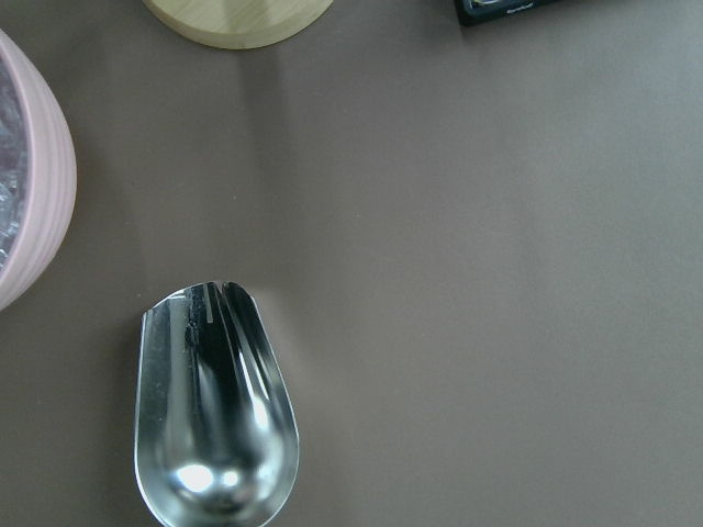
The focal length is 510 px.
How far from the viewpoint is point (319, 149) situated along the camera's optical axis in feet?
1.057

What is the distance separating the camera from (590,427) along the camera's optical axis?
32.1 cm

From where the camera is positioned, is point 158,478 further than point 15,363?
No

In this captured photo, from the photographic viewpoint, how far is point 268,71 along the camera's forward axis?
32.2cm

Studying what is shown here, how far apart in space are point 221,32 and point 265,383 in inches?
8.59

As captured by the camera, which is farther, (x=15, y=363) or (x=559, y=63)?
(x=15, y=363)

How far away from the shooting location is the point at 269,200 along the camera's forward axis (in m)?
0.325

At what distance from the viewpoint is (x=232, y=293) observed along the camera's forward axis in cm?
32.0

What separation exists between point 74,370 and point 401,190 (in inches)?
9.63

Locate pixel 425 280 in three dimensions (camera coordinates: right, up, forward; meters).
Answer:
(0.046, -0.012, 0.322)

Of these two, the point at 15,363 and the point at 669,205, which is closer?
the point at 669,205

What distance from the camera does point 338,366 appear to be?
0.327 metres

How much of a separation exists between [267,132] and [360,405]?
185 millimetres

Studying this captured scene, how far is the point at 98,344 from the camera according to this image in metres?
0.333

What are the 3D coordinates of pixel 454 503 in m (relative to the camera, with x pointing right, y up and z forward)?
(0.065, -0.155, 0.326)

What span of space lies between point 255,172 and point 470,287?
155mm

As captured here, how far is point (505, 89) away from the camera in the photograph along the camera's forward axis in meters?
0.316

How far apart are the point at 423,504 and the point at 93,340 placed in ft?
0.785

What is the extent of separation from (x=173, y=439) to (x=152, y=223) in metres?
0.136

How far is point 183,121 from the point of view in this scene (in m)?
0.325

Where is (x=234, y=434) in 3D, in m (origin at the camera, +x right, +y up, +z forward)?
(-0.072, -0.104, 0.307)
